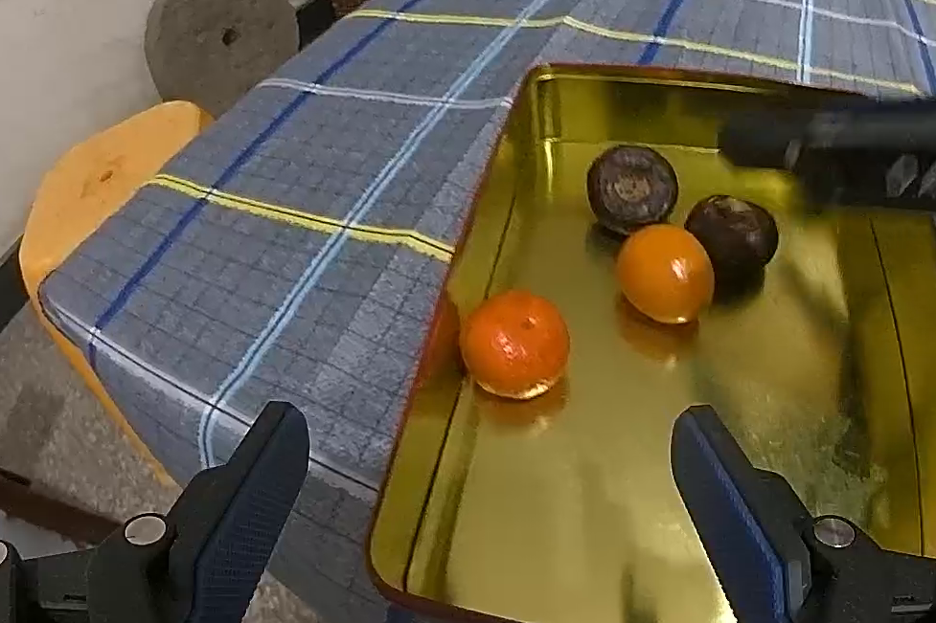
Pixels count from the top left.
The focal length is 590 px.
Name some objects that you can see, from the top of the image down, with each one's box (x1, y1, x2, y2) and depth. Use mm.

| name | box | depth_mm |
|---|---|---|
| orange tangerine | [616, 224, 715, 323] | 205 |
| orange tangerine | [460, 290, 570, 400] | 190 |

